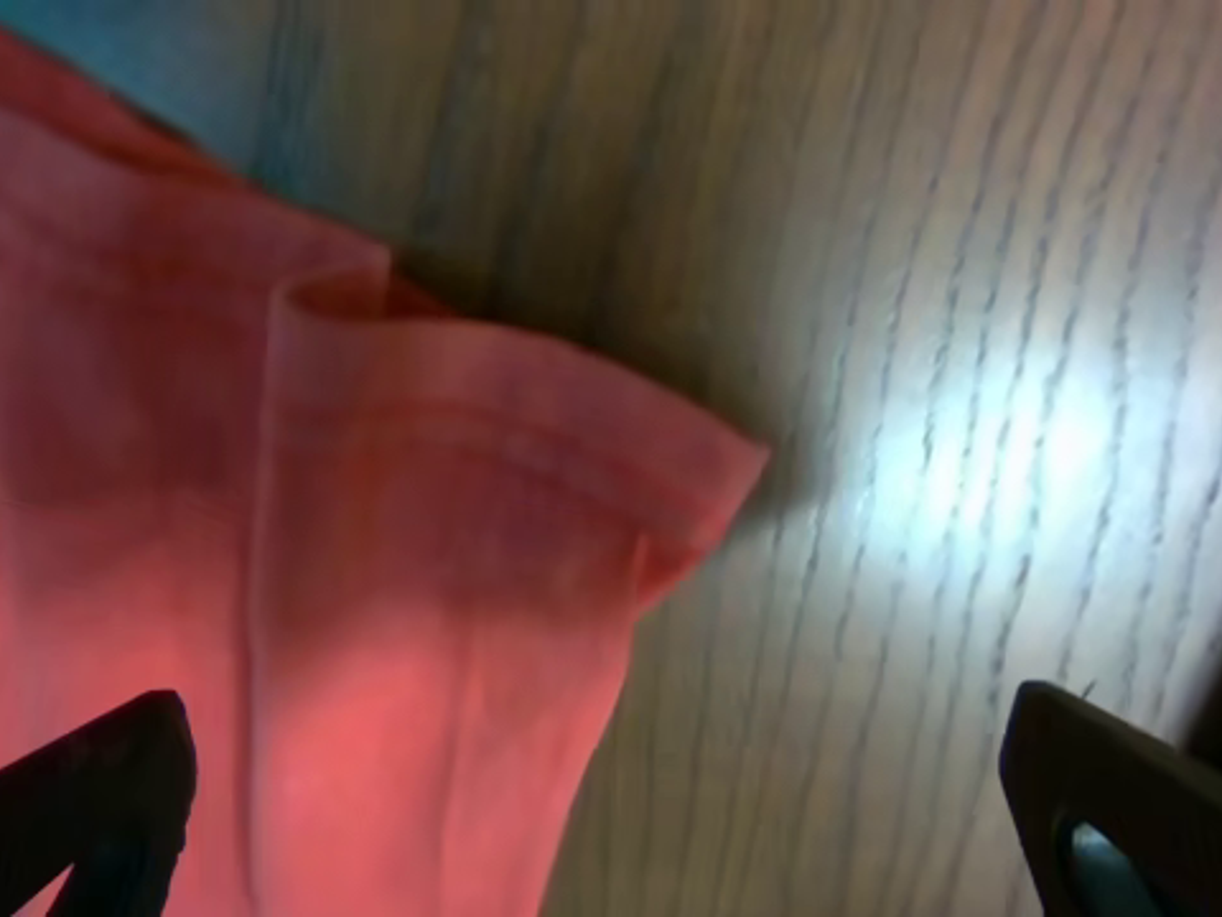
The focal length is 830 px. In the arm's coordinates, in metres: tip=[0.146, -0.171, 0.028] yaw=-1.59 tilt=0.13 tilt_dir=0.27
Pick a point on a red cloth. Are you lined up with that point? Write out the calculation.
Red cloth: at (171, 469)
Going straight down, the gripper lands at: (600, 602)
Offset right in the picture: about -0.069 m
Offset up in the picture: about 0.020 m
Picture right, in the arm's axes = (cos(yaw), sin(yaw)) = (cos(-1.59), sin(-1.59)) = (-0.019, -1.000)
Picture up, in the arm's axes = (-sin(yaw), cos(yaw)) = (1.000, -0.019)
Move = offset right * picture right + offset up * picture up = -0.069 * (-0.019, -1.000) + 0.020 * (1.000, -0.019) = (0.021, 0.069) m
Target = tip + move = (0.146, -0.171) + (0.021, 0.069) = (0.167, -0.102) m
Distance to move = sqrt(0.021^2 + 0.069^2) = 0.072 m
Lined up (within 0.02 m)? 0.072 >= 0.02, so no
